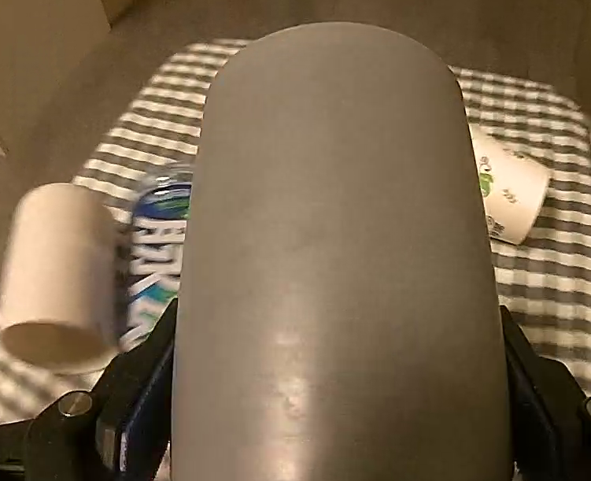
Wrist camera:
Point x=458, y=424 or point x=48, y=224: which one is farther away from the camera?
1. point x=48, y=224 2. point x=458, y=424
1.
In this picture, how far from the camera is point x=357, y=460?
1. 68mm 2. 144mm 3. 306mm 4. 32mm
1.
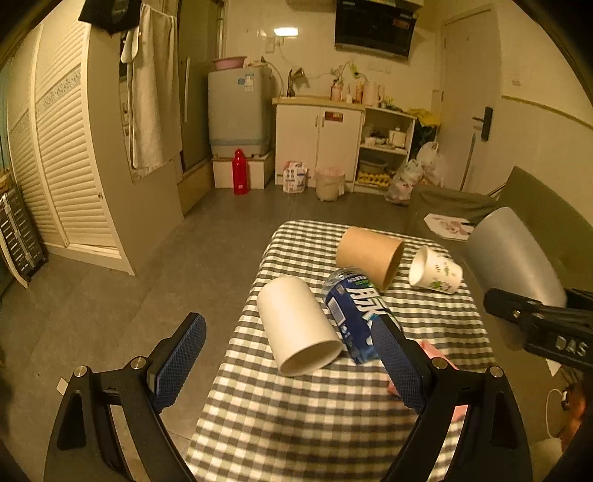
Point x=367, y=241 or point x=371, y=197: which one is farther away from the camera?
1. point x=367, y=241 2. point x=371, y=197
2.
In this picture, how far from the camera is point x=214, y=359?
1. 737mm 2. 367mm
1.
